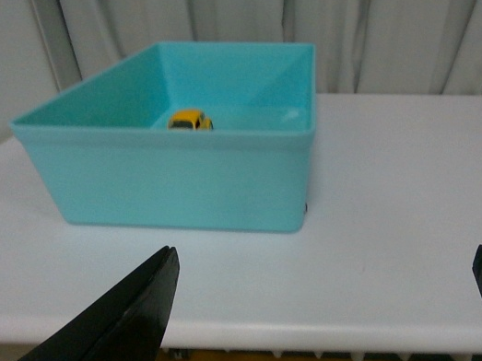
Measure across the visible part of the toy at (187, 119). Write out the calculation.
Real size ≈ 5.6 cm
Edges: (170, 119), (210, 119)
Size in the image = 210 − 170 = 40 px
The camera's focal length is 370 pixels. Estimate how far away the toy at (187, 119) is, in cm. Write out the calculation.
Distance = focal length × real size ÷ size in the image = 370 × 5.6 ÷ 40 = 51.8 cm
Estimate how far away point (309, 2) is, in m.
0.572
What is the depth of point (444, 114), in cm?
61.5
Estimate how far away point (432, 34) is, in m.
0.593
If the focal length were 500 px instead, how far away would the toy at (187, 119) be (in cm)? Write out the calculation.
Distance = focal length × real size ÷ size in the image = 500 × 5.6 ÷ 40 = 70.0 cm
